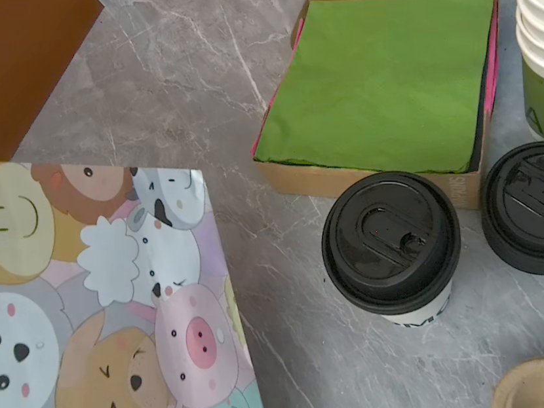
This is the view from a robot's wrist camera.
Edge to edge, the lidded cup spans three inches.
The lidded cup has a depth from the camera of ten inches.
